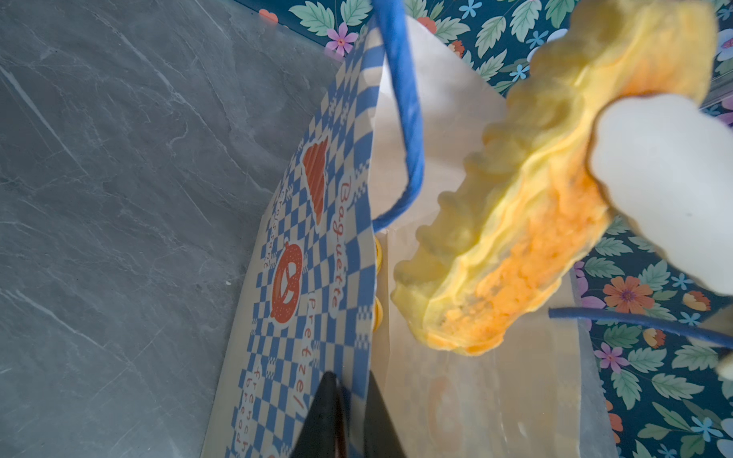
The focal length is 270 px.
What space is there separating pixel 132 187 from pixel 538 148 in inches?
14.57

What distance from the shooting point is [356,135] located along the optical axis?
9.5cm

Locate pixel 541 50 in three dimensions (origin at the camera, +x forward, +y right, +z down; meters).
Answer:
(0.111, 0.069, -0.066)

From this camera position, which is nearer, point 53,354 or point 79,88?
point 53,354

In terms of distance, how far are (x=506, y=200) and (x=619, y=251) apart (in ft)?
2.751

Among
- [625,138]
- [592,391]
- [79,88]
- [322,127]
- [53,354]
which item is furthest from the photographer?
[592,391]

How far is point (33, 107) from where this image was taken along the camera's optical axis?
0.262 m

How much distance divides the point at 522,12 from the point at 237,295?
615 millimetres

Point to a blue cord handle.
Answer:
(409,116)

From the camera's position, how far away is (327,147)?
0.375 feet

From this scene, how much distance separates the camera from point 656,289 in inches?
25.26

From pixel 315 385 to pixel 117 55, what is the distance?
17.36 inches

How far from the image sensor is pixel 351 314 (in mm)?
83

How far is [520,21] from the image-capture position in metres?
0.490

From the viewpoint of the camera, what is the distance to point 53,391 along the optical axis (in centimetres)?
21.5

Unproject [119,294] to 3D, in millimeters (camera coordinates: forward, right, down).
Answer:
(255, -245, 61)

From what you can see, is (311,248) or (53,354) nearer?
(311,248)

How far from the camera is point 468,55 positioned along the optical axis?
54.2 cm
